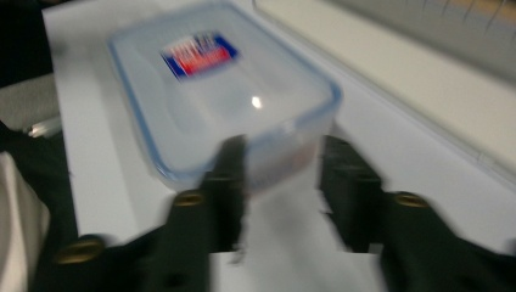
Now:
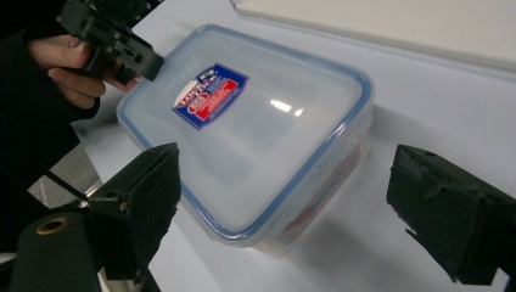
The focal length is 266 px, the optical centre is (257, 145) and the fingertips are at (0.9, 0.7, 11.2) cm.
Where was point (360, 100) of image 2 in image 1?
[322, 107]
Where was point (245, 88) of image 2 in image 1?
[233, 64]
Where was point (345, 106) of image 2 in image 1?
[306, 107]
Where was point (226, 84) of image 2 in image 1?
[219, 52]
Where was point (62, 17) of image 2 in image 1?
out of view
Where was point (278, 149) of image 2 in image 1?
[237, 121]
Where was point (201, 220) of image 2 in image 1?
[145, 152]
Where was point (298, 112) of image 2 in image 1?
[267, 100]
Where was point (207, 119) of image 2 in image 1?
[191, 75]
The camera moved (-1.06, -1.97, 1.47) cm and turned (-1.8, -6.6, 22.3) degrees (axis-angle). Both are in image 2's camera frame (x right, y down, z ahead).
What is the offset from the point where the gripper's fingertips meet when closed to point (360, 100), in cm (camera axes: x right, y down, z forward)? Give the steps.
Same point in image 1: (322, 107)
Lens distortion: small
With the camera's turn undone = (322, 107) rotated by (1.8, 6.6, -22.3) degrees = (333, 69)
Shift in y = 69 − 100 = -31 px
Pixels from centre = 69 − 145 = -76 px
Depth = (focal length × move down − pixels from centre × move ahead) / shift = (266 × (-1.97) − (-76) × 1.47) / (-31) = (-524.02 − (-111.72)) / (-31) = -412.3 / (-31) = 13.3 cm
Right of the camera = (x − centre x) × depth / focal length = (360 − 257) × 13.3 / 266 = 5.2 cm
Down from the camera = (y − centre y) × depth / focal length = (100 − 145) × 13.3 / 266 = -2.2 cm
Offset = (right, down, depth) − fingertips = (5.2, -2.2, 13.3) − (0.9, 0.7, 11.2) = (4.3, -2.9, 2.1) cm
Between the fingers? no
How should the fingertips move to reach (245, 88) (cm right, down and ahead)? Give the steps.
Same point in image 1: (233, 64)
Lens distortion: small
With the camera's turn undone = (233, 64) rotated by (1.8, 6.6, -22.3) degrees = (232, 65)
Shift in y = 65 − 88 = -23 px
Pixels from centre = 65 − 145 = -80 px
Depth = (focal length × move down − pixels from centre × move ahead) / shift = (266 × (-1.97) − (-80) × 1.47) / (-23) = (-524.02 − (-117.6)) / (-23) = -406.42 / (-23) = 17.7 cm
Right of the camera = (x − centre x) × depth / focal length = (245 − 257) × 17.7 / 266 = -0.8 cm
Down from the camera = (y − centre y) × depth / focal length = (88 − 145) × 17.7 / 266 = -3.8 cm
Offset = (right, down, depth) − fingertips = (-0.8, -3.8, 17.7) − (0.9, 0.7, 11.2) = (-1.7, -4.5, 6.5) cm
Between the fingers? no
